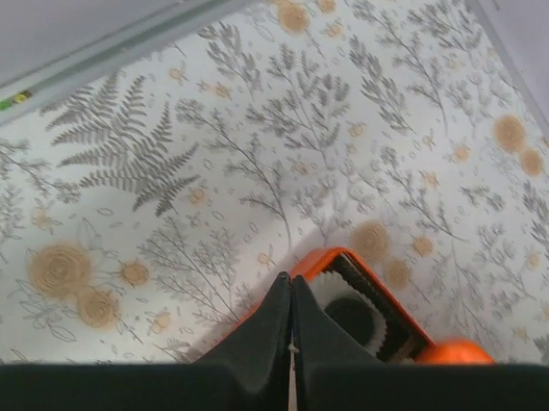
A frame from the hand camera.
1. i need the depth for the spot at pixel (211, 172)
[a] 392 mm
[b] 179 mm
a
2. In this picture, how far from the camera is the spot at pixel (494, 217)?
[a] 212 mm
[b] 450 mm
b
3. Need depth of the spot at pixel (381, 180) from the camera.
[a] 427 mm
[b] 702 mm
a
